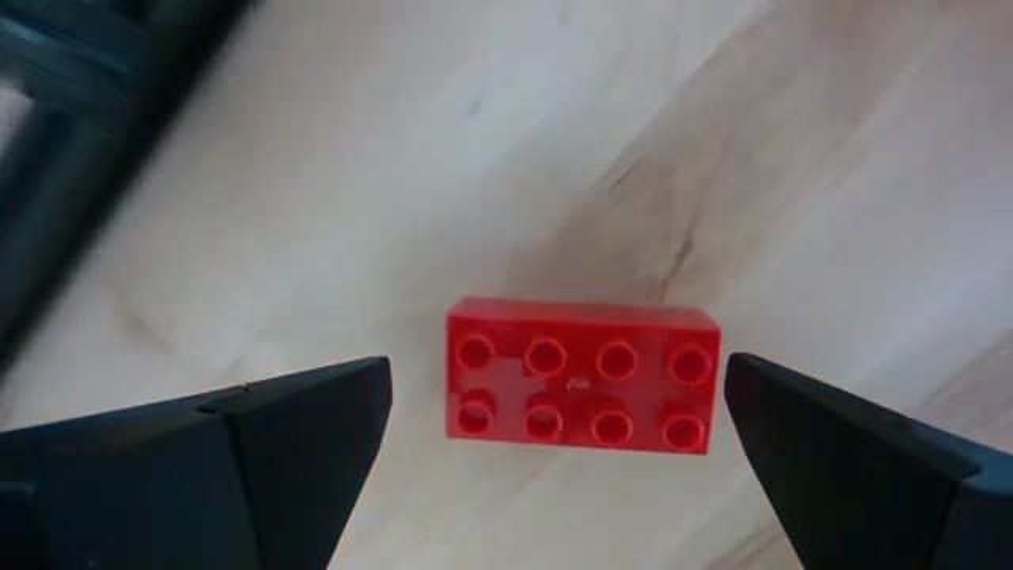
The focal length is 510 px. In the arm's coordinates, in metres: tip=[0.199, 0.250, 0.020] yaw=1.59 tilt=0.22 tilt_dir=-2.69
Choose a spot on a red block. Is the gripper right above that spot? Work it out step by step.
Red block: at (575, 374)
Spot straight below the gripper: (559, 374)
Error right in the image ≈ 0.003 m
Error up in the image ≈ 0.000 m
Image right, in the arm's axes = (cos(yaw), sin(yaw)) = (cos(1.59), sin(1.59)) = (-0.019, 1.000)
Image up, in the arm's axes = (-sin(yaw), cos(yaw)) = (-1.000, -0.019)
Move = error right × image right + error up × image up = 0.003 × (-0.019, 1.000) + 0.000 × (-1.000, -0.019) = (0.000, 0.003) m
New position = tip + move = (0.199, 0.250) + (0.000, 0.003) = (0.199, 0.253) m
Length of the move = √(0.000² + 0.003²) = 0.003 m
Lined up (within 0.02 m)? 0.003 < 0.02, so yes
